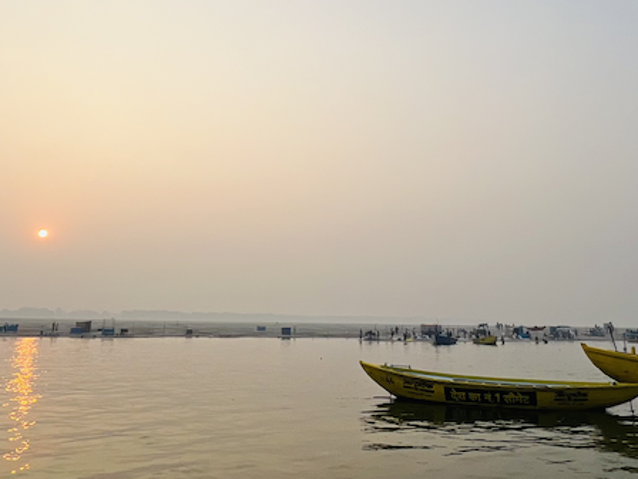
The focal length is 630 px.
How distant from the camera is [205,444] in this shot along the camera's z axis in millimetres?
21234

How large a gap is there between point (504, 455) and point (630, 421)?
10.9 m

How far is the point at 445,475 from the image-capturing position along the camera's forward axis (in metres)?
17.5

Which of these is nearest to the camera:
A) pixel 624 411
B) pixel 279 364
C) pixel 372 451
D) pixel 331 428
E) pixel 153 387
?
pixel 372 451

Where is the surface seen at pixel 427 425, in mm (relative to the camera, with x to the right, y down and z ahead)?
(4379, 7549, 25966)

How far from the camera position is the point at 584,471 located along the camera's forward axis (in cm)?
1834

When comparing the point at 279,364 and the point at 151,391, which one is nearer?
the point at 151,391

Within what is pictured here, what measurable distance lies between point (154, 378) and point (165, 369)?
24.6 feet

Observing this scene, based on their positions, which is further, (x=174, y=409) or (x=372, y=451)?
(x=174, y=409)

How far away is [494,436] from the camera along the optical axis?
23793 mm

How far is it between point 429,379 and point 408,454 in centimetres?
1101

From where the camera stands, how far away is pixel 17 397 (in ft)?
107

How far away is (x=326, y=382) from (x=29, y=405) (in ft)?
65.1

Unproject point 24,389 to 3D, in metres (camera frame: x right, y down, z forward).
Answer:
(-16.52, 8.52, 35.96)

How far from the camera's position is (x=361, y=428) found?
2497 cm

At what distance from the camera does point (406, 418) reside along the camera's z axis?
2769 centimetres

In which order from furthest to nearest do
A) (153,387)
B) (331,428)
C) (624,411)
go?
(153,387) → (624,411) → (331,428)

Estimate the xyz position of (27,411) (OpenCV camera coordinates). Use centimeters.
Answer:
(-1263, 750, 2783)

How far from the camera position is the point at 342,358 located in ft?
237

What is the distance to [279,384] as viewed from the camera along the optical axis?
42.2 meters

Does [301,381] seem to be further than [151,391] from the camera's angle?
Yes

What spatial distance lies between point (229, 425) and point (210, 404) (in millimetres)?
6527

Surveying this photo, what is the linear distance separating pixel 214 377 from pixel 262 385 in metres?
6.65
